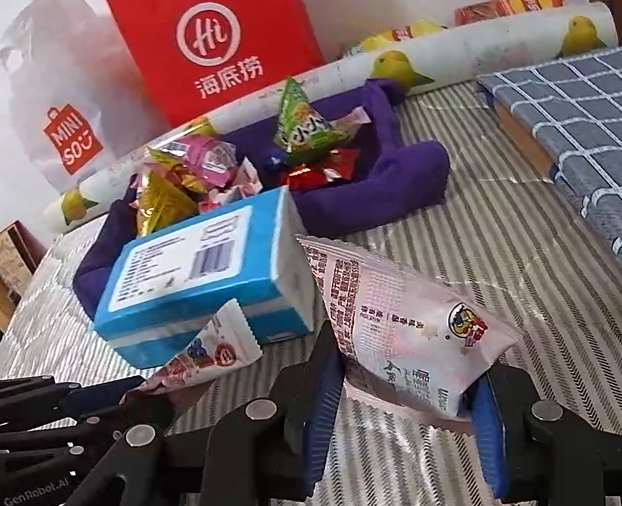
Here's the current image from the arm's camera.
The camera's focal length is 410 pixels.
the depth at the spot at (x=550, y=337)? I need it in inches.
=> 7.2 in.
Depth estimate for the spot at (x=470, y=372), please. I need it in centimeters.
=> 8.7 cm.
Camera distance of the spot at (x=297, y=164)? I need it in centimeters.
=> 36.9 cm.
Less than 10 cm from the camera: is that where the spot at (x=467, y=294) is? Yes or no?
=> No.
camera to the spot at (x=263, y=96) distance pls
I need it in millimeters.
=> 455 mm.
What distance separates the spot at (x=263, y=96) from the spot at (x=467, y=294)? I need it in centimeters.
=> 34.4 cm.
